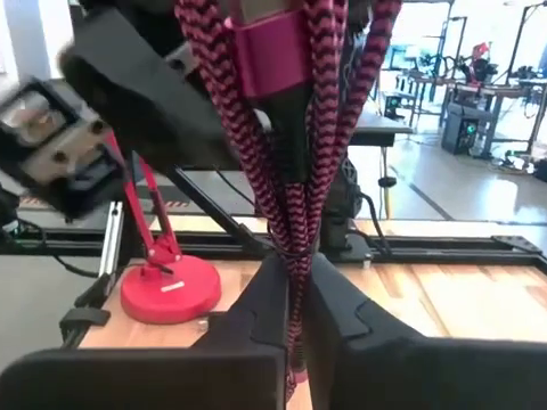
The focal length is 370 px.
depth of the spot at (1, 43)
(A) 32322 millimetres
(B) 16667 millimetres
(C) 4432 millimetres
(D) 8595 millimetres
(C)
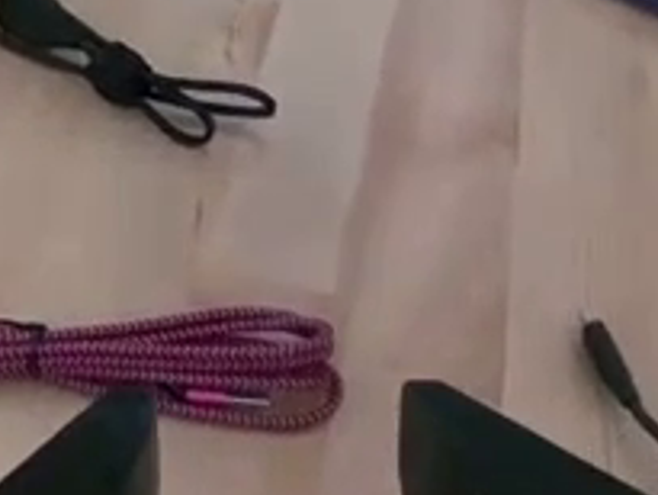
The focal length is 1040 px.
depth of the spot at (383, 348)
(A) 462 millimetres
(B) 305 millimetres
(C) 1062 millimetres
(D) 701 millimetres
(B)
